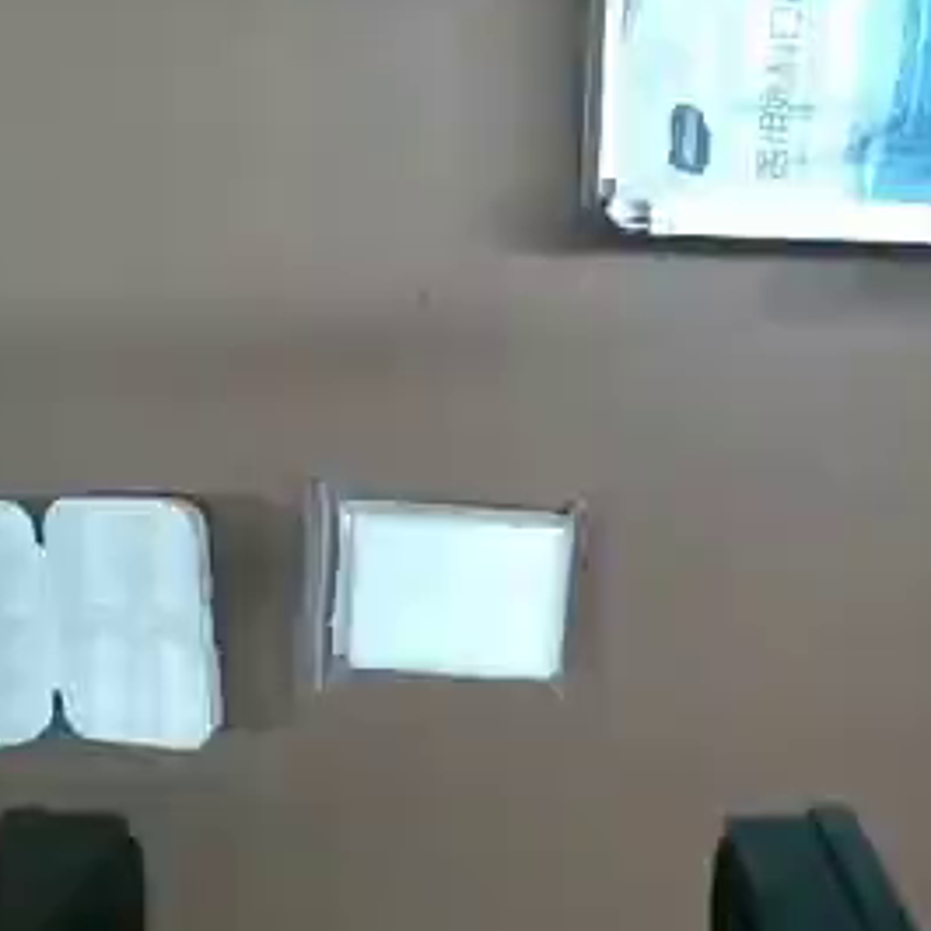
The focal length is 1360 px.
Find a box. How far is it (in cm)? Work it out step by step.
Position in the image: (446, 593)
Endpoints: (309, 585), (575, 595)
Apparent size = sqrt((575 - 309)**2 + (595 - 585)**2) = 266 px
Real size ~ 11.9 cm
Depth = focal length * real size / apparent size = 1360 * 11.9 / 266 = 60.8 cm
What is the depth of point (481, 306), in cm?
58.2
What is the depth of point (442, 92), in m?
0.567
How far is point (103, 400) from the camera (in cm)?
58.7
